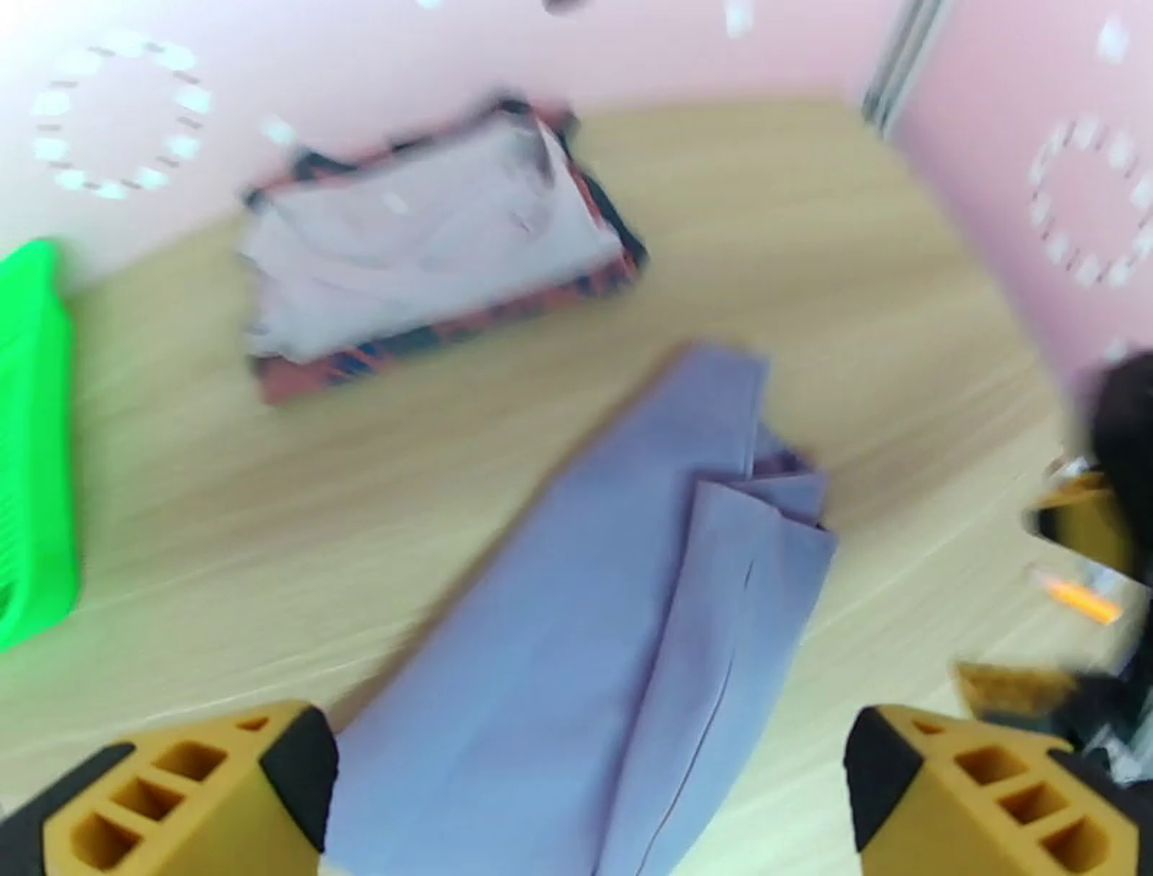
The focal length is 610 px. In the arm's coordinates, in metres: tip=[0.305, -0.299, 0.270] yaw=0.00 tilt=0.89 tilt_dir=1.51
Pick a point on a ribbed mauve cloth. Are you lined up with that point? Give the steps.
Ribbed mauve cloth: at (570, 728)
Going straight down, the gripper lands at: (555, 710)
Offset right in the image: about 0.009 m
Offset up in the image: about -0.011 m
Image right, in the arm's axes = (cos(yaw), sin(yaw)) = (cos(0.00), sin(0.00)) = (1.000, 0.000)
Image up, in the arm's axes = (-sin(yaw), cos(yaw)) = (0.000, 1.000)
Move = offset right * image right + offset up * image up = 0.009 * (1.000, 0.000) + (-0.011) * (0.000, 1.000) = (0.009, -0.011) m
New position = tip + move = (0.305, -0.299) + (0.009, -0.011) = (0.314, -0.310) m
Length of the move = sqrt(0.009^2 + (-0.011)^2) = 0.014 m
Lined up (within 0.02 m)? 0.014 < 0.02, so yes
